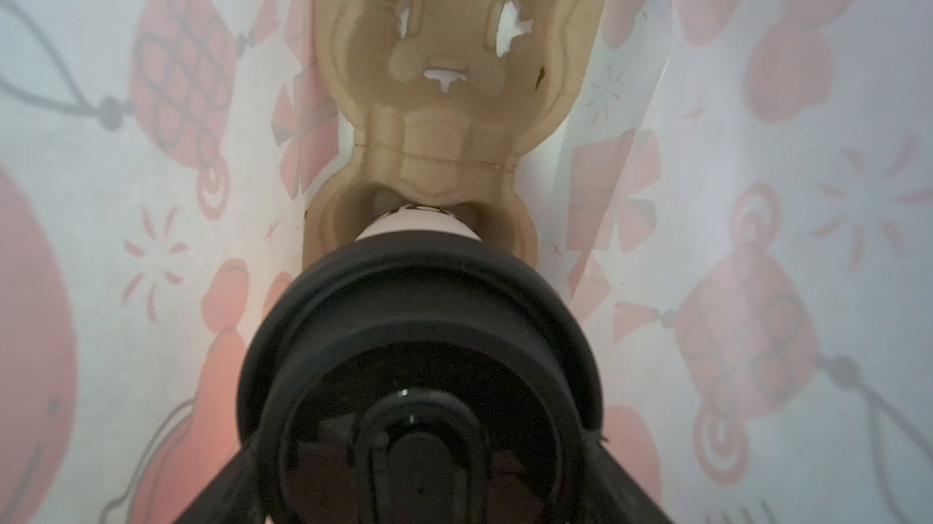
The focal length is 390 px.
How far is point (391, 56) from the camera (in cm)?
16.7
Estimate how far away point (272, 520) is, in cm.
8.8
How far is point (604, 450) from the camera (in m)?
0.084
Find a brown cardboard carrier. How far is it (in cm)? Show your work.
Position in the image: (440, 147)
Opposite edges: (321, 70), (582, 80)
Size in the image = √((582 - 321)² + (80 - 70)²) = 261 px
Physical size ≈ 10.0 cm
Distance = focal length × physical size / size in the image = 390 × 10.0 / 261 = 14.9 cm
